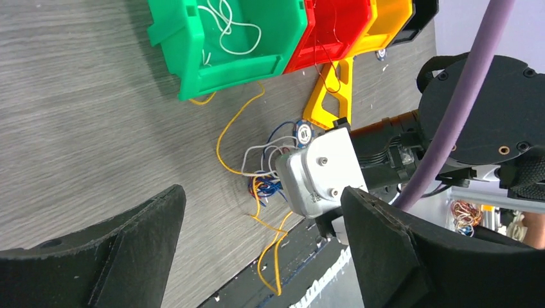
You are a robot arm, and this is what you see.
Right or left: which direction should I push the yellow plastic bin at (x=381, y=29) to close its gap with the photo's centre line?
left
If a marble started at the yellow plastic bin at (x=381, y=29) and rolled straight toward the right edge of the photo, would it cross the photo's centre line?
no
